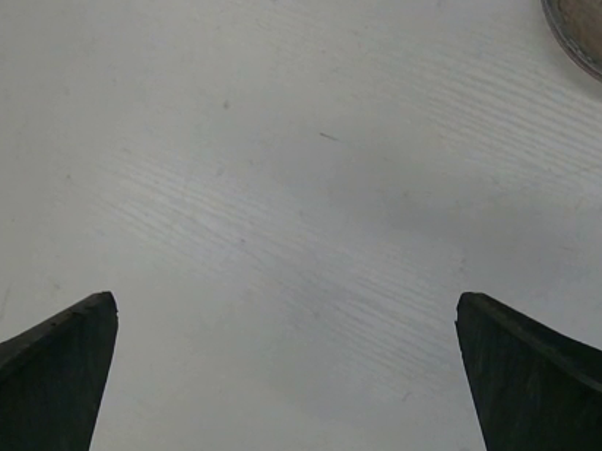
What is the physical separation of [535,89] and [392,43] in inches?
2.87

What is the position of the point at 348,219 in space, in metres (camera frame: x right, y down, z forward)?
(0.025, -0.003, 0.305)

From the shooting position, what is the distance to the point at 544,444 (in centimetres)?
10.0

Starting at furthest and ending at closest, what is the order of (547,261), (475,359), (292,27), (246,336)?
(246,336) → (292,27) → (547,261) → (475,359)

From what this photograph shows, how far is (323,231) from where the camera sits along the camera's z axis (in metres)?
0.31

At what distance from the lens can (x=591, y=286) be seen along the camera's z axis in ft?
0.89

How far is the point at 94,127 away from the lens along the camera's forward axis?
1.146 feet

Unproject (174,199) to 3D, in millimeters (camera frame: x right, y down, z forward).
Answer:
(-74, -15, 336)

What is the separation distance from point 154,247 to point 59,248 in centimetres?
7.1

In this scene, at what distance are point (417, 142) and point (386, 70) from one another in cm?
4.0

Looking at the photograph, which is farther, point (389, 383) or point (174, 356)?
point (174, 356)

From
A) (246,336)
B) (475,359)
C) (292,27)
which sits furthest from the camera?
(246,336)

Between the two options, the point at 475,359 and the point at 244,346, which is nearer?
the point at 475,359

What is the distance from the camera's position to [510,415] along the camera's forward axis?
0.378ft

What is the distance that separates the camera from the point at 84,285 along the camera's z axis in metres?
0.36

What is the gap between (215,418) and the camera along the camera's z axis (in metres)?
0.34

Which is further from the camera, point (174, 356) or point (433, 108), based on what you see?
point (174, 356)

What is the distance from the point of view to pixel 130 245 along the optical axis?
0.35 metres

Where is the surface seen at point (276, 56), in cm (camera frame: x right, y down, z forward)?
(-1.3, -9.2, 31.0)

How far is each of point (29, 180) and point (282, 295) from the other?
0.18 m

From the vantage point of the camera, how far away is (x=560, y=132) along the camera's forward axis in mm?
270

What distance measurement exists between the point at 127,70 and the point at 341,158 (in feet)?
0.46

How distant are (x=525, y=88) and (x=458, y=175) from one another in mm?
51
